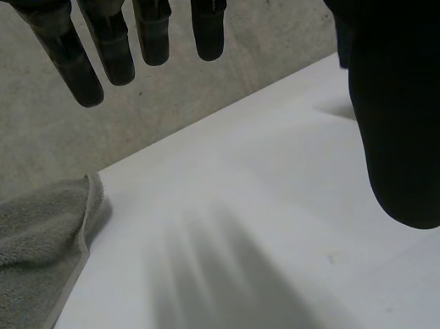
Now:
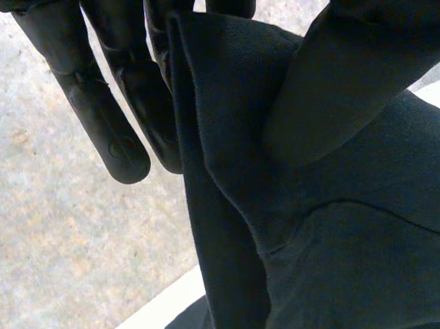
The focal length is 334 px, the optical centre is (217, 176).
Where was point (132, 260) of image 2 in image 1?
[136, 99]
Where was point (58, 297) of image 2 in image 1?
[58, 121]
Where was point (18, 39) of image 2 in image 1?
out of view
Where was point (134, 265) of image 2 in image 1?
[137, 105]
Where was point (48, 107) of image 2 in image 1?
out of view
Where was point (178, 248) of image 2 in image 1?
[185, 97]
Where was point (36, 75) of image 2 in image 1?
out of view
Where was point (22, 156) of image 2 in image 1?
out of view
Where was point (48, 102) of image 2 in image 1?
out of view
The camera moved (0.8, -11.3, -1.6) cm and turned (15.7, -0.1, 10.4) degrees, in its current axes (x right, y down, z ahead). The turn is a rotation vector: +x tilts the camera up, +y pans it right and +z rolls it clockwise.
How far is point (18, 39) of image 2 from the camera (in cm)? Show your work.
Same point in image 1: out of view, so can't triangulate
Depth by eye ~ 61.5 cm
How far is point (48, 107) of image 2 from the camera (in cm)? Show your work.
Same point in image 1: out of view, so can't triangulate
Depth by eye ~ 63.2 cm
